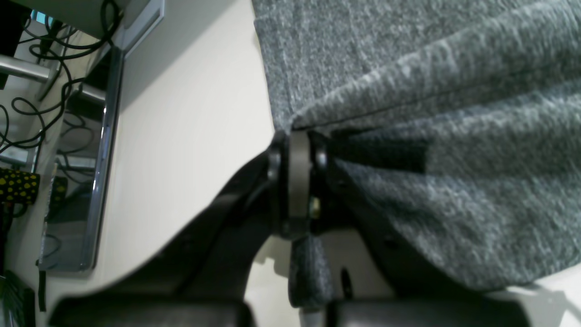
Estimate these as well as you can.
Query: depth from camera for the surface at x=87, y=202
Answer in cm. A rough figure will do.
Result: 35 centimeters
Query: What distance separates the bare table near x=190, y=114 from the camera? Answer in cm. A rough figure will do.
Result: 26 centimeters
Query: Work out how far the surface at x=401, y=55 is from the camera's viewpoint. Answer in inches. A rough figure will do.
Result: 5 inches
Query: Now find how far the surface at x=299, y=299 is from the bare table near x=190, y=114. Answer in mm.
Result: 210 millimeters
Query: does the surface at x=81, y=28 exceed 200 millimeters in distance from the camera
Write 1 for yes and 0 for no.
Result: 1
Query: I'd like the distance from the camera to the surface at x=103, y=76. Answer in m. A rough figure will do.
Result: 0.42 meters
